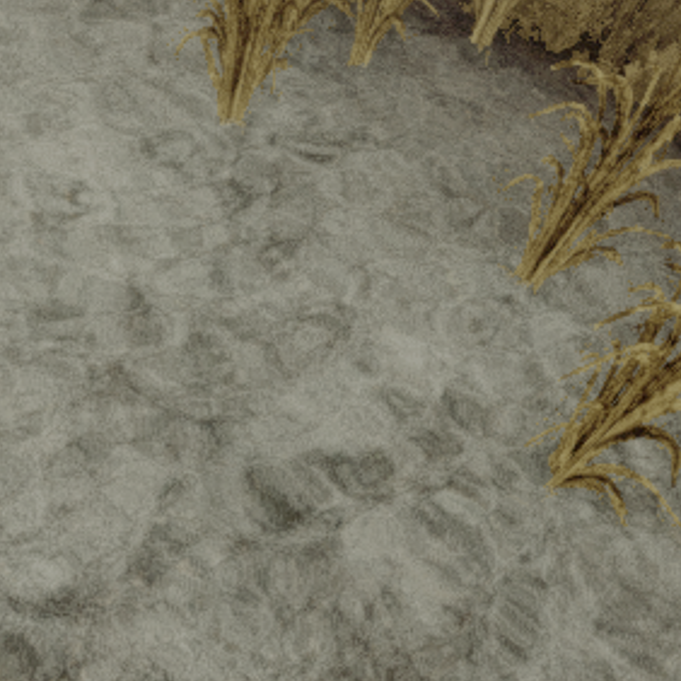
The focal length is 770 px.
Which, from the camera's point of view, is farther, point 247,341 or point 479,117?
point 479,117

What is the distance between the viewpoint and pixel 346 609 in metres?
2.58

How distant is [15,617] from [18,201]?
1722 mm

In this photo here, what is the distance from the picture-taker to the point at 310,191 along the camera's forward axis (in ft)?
12.4

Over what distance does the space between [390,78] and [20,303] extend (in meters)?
2.71

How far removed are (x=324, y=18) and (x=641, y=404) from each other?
3.41 meters

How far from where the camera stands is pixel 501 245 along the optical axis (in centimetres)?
396

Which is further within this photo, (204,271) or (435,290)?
(435,290)

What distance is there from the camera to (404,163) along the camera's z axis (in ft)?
13.6

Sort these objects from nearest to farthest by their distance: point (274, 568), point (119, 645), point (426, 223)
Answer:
point (119, 645) → point (274, 568) → point (426, 223)

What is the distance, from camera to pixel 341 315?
132 inches

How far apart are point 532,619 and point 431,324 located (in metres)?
1.30

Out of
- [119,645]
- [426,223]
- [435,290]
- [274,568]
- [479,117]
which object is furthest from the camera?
[479,117]

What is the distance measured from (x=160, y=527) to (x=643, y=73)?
14.5 ft

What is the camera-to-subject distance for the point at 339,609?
2570 mm

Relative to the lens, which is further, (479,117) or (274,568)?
(479,117)

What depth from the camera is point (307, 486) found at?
2.81 metres

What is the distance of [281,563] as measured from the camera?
8.55 feet

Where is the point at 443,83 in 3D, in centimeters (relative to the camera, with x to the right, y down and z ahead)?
(65, -162, 476)

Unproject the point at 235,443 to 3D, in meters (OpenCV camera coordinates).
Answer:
(-0.38, 0.37, 2.83)

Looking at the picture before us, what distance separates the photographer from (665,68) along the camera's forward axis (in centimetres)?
515

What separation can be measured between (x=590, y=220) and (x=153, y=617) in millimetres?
2307

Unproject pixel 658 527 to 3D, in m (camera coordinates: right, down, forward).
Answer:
(1.28, 0.74, 3.15)
